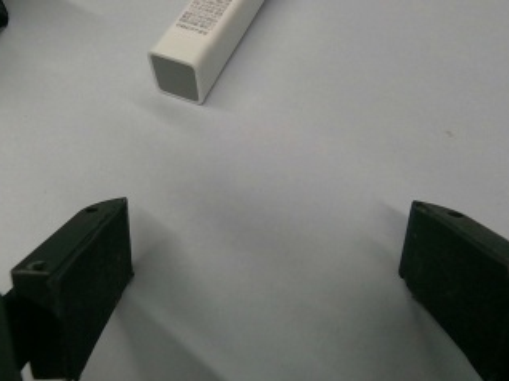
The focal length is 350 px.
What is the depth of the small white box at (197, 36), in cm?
12.7
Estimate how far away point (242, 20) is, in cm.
13.5
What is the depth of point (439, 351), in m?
0.09
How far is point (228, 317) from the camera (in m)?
0.10
